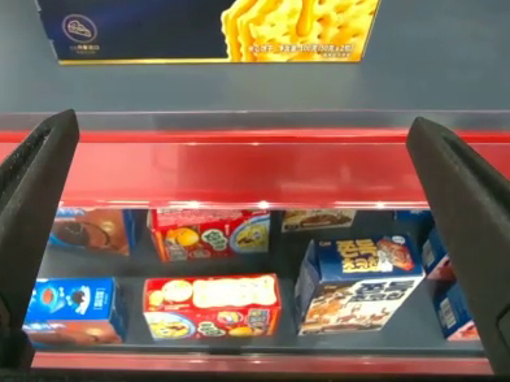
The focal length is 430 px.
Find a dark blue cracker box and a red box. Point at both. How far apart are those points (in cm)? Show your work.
Dark blue cracker box: pixel (77, 305), depth ≈ 45.7 cm
Red box: pixel (201, 305), depth ≈ 45.5 cm
Gap in the image plane ≈ 13.5 cm
Depth gap = 45.7 - 45.5 = 0.2 cm
Straight-line distance = sqrt(gap in the image plane^2 + depth gap^2) = sqrt(13.5^2 + 0.2^2) = 13.5 cm
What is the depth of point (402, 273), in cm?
40.3
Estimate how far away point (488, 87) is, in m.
0.207
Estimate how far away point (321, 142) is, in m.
0.201
